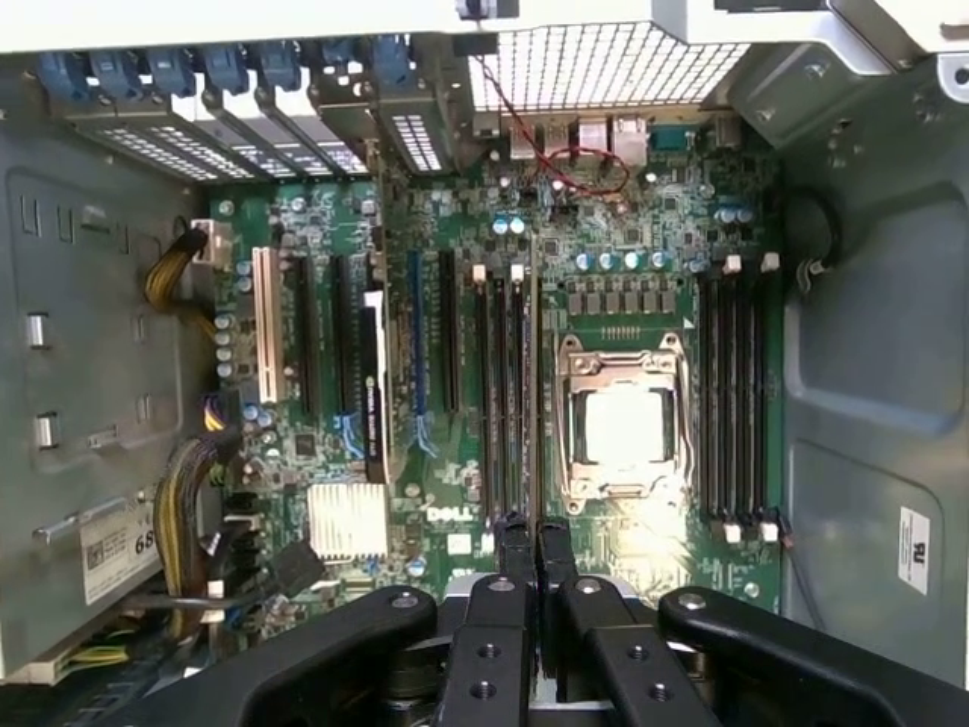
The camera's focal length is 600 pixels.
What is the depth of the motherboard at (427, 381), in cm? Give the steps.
Real span ~ 32.0 cm
Edge pixels: (218, 391), (780, 366)
Span in the image = sqrt((780 - 218)**2 + (391 - 366)**2) = 563 px
Depth = focal length * real span / span in the image = 600 * 32.0 / 563 = 34.1 cm
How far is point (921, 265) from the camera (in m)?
0.221
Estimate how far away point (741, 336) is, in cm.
33.4
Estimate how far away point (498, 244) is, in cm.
33.8
